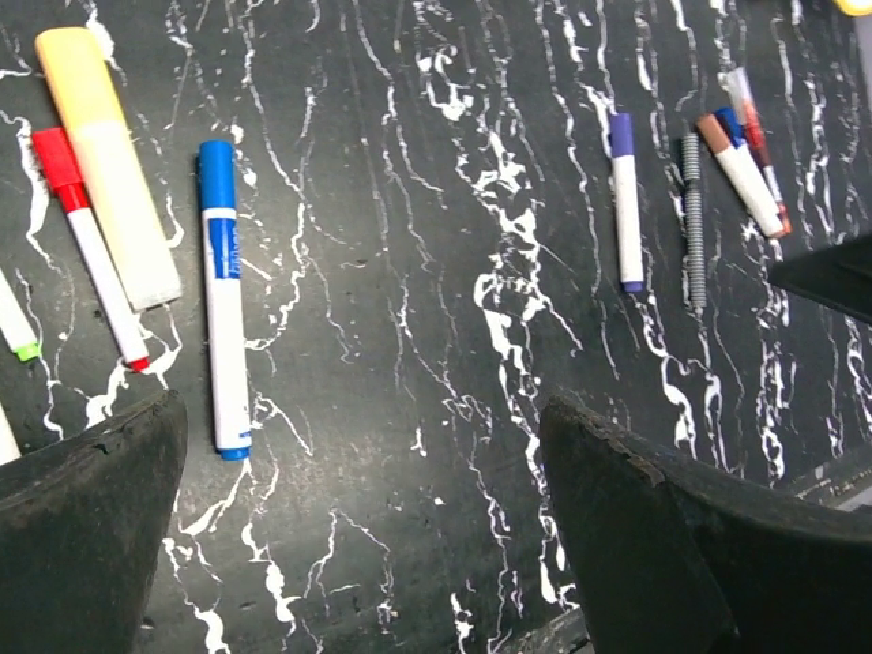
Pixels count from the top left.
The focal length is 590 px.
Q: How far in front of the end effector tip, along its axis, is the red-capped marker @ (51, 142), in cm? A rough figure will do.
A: 13
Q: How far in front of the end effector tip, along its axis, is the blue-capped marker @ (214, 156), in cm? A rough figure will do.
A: 15
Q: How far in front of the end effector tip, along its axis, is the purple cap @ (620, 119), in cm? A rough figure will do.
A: 29
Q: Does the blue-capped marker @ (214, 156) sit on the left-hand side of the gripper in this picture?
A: yes
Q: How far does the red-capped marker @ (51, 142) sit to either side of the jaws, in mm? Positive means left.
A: 127
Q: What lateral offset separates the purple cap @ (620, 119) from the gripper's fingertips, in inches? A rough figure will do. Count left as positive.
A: -7
